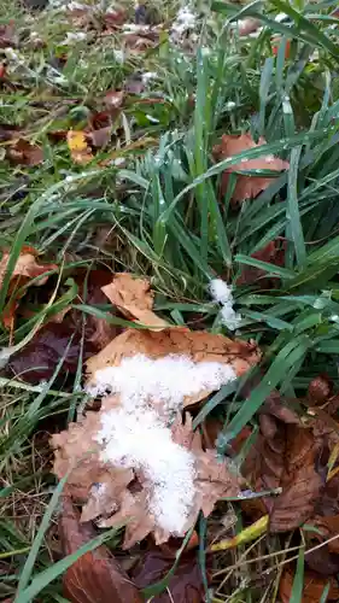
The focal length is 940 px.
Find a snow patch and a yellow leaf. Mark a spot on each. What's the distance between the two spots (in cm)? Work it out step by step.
Snow patch: pixel (151, 427), depth: about 53.5 cm
Yellow leaf: pixel (243, 536), depth: about 50.0 cm
Difference across the image: about 7.3 cm
Depth difference = 53.5 - 50.0 = 3.5 cm
Distance = sqrt(difference across the image^2 + depth difference^2) = sqrt(7.3^2 + 3.5^2) = 8.1 cm
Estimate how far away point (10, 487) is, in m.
0.52
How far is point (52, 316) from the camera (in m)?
0.58
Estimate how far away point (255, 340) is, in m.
0.56
